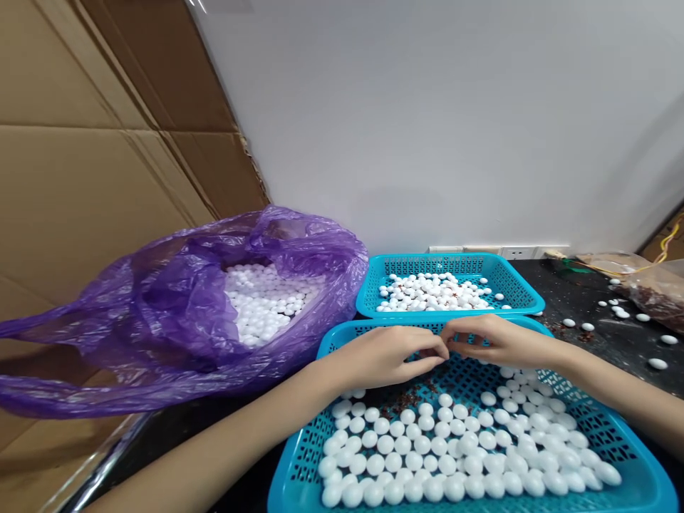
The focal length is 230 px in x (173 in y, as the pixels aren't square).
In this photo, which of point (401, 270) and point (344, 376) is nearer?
point (344, 376)

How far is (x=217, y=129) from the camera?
1.357 feet

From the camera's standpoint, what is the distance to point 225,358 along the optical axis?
285mm

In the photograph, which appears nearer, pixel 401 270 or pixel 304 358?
pixel 304 358

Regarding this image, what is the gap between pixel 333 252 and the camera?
1.245 feet

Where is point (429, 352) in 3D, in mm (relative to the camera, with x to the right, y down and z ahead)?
(102, 152, 255)

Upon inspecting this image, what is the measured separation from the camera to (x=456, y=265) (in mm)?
450

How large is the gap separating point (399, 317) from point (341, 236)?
0.629 ft

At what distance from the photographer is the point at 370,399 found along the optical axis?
0.260m

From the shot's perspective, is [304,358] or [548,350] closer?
[548,350]

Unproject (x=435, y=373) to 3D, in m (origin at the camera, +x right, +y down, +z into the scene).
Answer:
(0.117, 0.200, 0.273)

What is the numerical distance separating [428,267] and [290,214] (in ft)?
0.975

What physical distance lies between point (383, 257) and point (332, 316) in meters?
0.221

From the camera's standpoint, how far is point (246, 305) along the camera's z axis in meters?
0.431

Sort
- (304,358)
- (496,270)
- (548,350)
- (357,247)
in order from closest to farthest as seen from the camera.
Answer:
(548,350), (304,358), (357,247), (496,270)

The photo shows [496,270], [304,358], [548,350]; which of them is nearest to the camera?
[548,350]

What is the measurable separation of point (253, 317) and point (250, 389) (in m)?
0.150

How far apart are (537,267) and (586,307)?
0.566 ft

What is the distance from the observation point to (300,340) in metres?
0.295

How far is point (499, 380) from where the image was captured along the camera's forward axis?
244 mm

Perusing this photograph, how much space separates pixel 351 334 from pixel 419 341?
11.0cm

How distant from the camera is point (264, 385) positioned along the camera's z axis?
0.930 feet

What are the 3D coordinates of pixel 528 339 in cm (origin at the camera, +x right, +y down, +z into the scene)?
(18.5, 11.2, 19.1)
